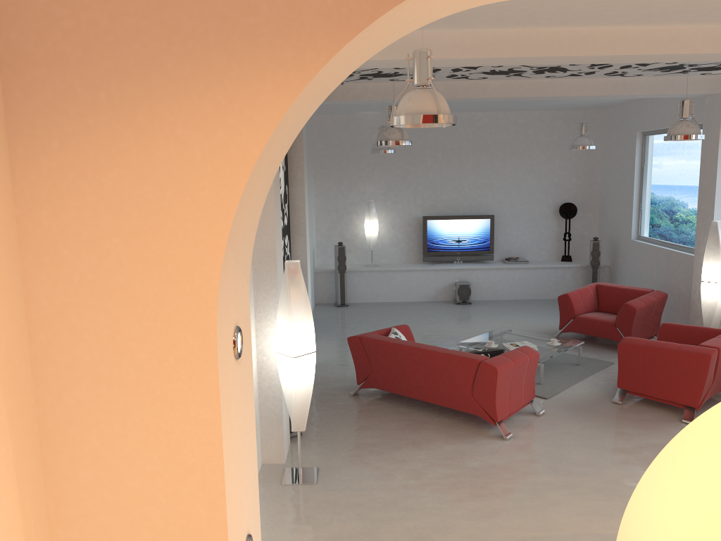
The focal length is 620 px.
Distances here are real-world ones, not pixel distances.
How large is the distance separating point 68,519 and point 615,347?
26.4 feet

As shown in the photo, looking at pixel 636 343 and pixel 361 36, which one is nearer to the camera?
pixel 361 36

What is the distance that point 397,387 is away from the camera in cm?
646

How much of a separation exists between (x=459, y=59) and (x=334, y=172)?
7.21m

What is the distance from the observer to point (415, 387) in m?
6.29

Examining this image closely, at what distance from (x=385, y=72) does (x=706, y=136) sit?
4.32 m

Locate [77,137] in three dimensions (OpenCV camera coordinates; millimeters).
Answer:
(-714, -335, 1578)

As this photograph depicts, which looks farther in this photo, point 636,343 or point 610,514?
point 636,343

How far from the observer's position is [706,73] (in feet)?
24.0

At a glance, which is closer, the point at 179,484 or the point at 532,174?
the point at 179,484

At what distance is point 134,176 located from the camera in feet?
5.22

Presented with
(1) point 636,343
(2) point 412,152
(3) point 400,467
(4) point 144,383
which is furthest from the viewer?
(2) point 412,152

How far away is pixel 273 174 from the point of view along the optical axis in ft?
6.64

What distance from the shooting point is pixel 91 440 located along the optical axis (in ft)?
5.60

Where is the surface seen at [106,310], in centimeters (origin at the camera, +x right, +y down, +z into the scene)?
(-67, 10, 165)

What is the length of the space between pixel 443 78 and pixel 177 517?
6.45 meters

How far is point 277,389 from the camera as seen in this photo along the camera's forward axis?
17.2 ft

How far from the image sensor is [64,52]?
1.54 metres

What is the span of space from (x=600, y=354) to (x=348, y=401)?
3645 mm

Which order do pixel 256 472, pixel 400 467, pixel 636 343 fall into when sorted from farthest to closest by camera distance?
pixel 636 343 > pixel 400 467 > pixel 256 472

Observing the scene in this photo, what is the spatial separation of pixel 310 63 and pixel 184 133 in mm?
361

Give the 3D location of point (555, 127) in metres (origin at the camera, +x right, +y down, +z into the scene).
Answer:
(3.69, -2.72, 11.83)

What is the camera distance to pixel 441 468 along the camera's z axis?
5205mm
